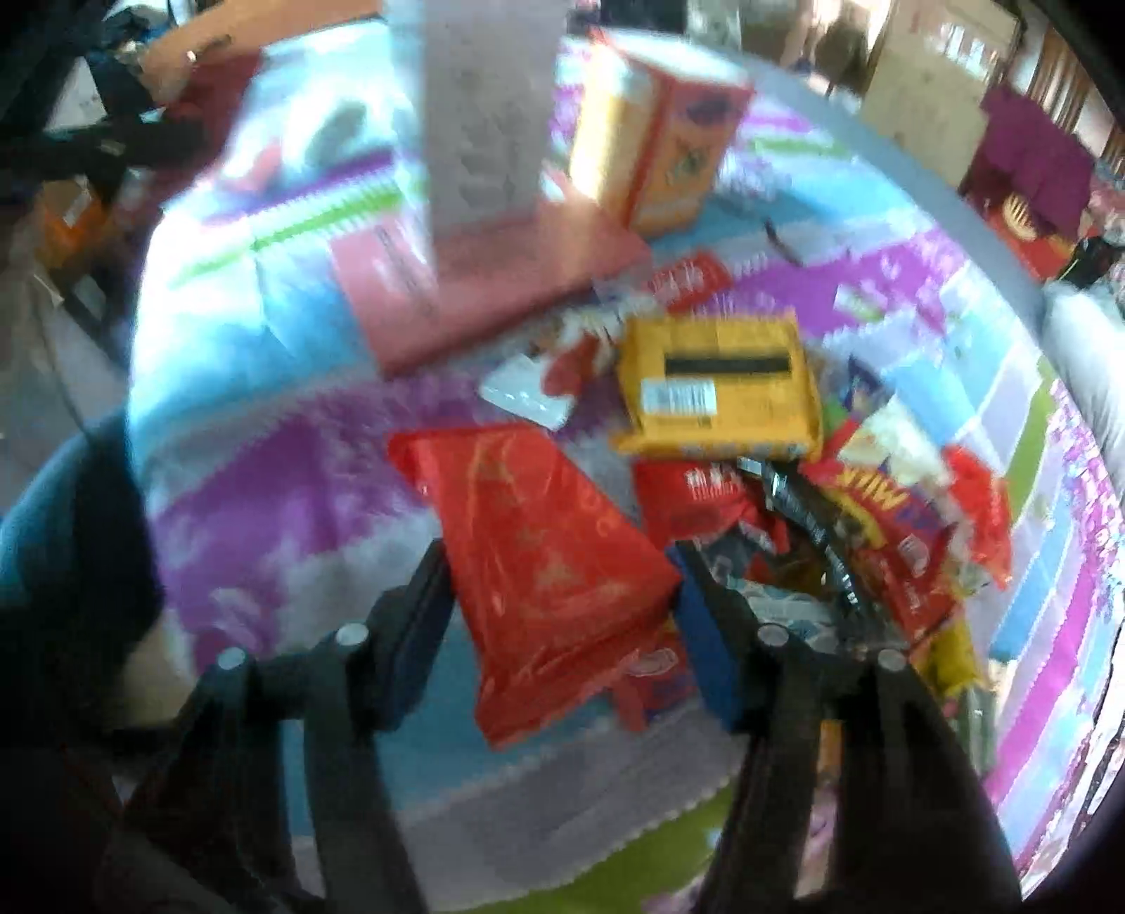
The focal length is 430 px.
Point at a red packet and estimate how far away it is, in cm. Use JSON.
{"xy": [564, 591], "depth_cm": 9.9}
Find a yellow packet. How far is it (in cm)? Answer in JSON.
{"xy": [704, 385], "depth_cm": 17.6}
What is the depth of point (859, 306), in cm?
26.1
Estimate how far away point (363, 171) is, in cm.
29.4
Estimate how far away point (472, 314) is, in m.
0.213
